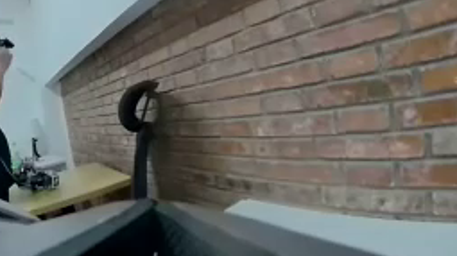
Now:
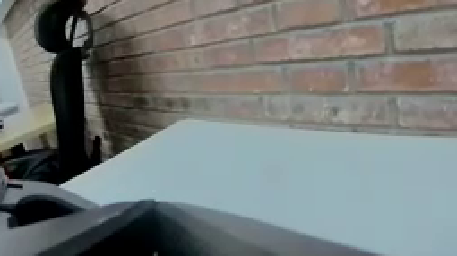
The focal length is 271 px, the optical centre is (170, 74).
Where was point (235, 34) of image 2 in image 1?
[300, 132]
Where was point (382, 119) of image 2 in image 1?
[420, 208]
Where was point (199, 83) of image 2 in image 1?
[263, 169]
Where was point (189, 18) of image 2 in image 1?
[257, 113]
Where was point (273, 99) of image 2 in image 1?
[329, 188]
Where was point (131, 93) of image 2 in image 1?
[193, 169]
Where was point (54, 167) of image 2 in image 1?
hidden
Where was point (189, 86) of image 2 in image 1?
[252, 171]
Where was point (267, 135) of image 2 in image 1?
[323, 219]
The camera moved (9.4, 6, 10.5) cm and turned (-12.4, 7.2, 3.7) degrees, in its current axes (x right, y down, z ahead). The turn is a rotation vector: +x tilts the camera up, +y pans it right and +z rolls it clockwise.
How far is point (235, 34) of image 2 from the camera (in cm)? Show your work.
Same point in image 1: (300, 132)
Lens distortion: too large to triangulate
Depth ≈ 51.0 cm
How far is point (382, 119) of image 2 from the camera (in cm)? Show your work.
Same point in image 1: (420, 208)
Lens distortion: too large to triangulate
Depth ≈ 35.4 cm
